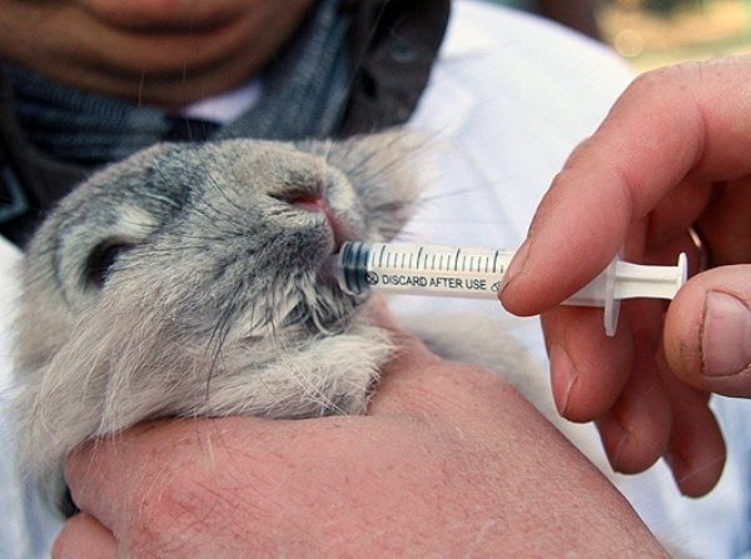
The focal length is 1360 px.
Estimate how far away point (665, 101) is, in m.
0.305
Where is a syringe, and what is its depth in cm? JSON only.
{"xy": [490, 274], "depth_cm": 30.2}
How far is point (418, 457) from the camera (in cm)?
27.8
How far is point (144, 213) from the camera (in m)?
0.313
